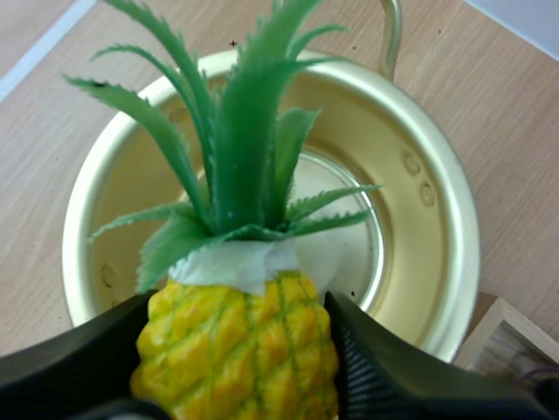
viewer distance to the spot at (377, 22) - 8.7 inches
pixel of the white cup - can't see any white cup
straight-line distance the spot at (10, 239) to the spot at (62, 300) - 2.2 inches
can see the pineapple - yes
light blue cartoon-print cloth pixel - not visible
